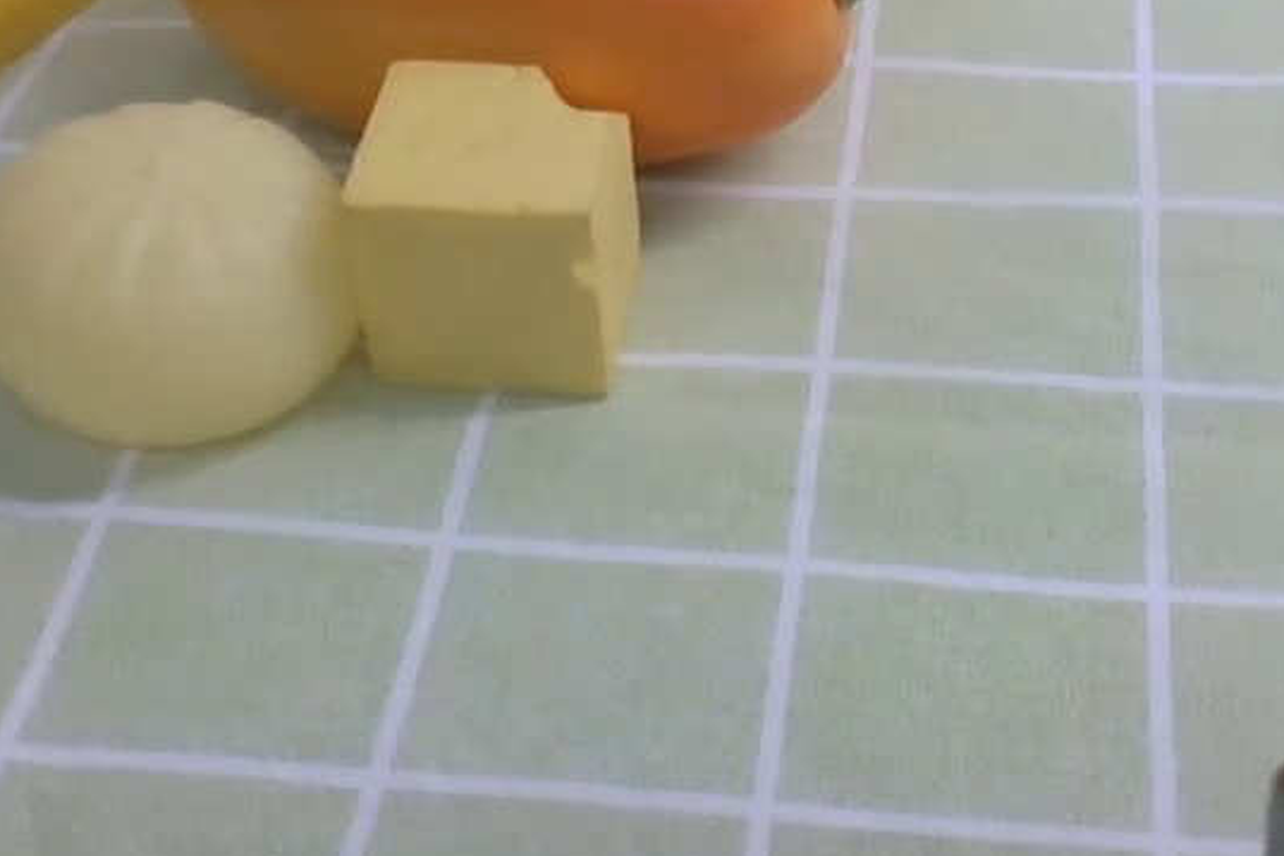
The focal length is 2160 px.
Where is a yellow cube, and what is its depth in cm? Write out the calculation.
Position in the image: (486, 190)
Endpoints: (482, 388), (499, 65)
Apparent size = sqrt((499 - 482)^2 + (388 - 65)^2) = 323 px
Physical size ≈ 4.5 cm
Depth = focal length * physical size / apparent size = 2160 * 4.5 / 323 = 30.1 cm
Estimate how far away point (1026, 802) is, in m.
0.253
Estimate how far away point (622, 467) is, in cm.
29.6
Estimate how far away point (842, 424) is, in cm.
30.0
